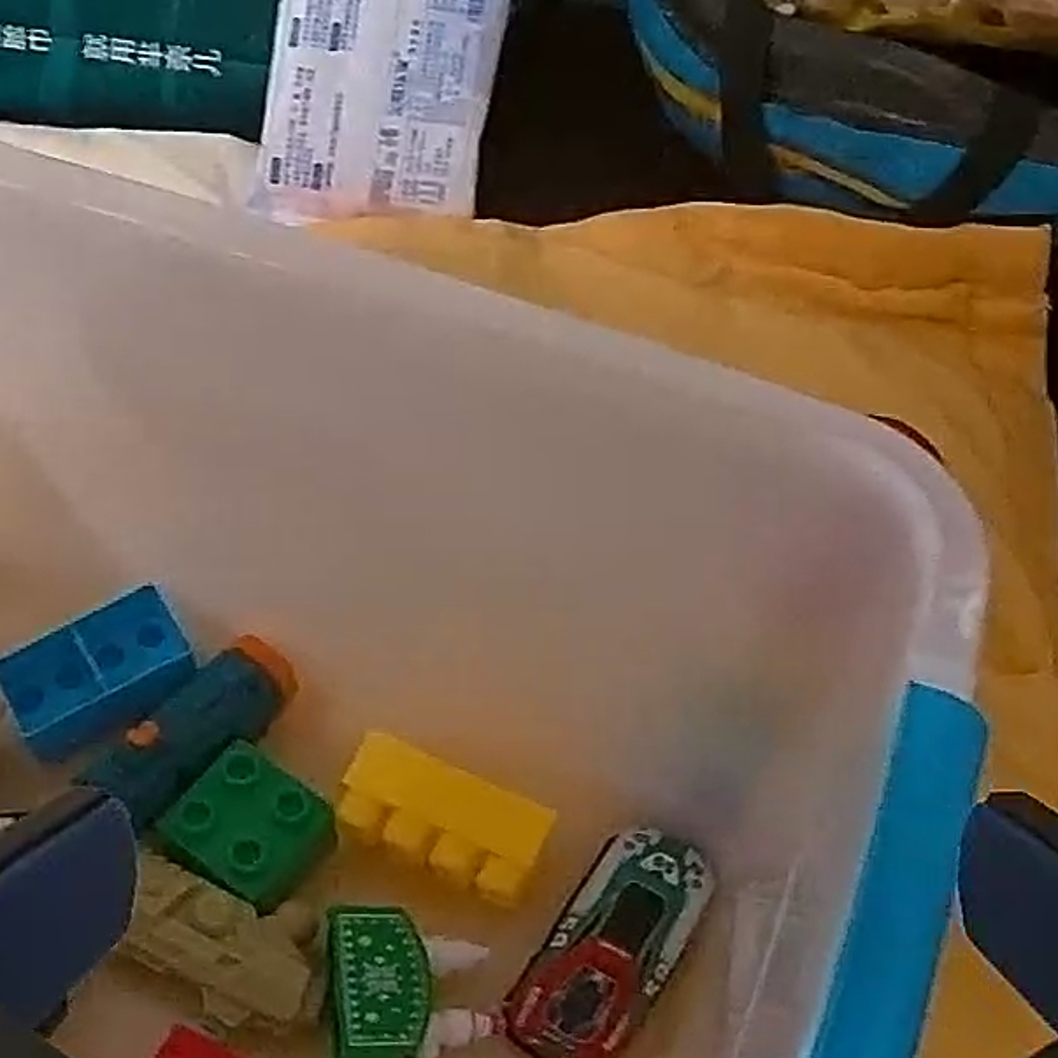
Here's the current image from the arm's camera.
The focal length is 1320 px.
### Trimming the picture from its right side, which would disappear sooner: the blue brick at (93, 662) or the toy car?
the toy car

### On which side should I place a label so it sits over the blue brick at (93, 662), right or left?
left

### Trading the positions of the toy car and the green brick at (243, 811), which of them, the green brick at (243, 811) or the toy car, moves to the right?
the green brick

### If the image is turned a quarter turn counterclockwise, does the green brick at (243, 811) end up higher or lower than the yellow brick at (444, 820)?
lower

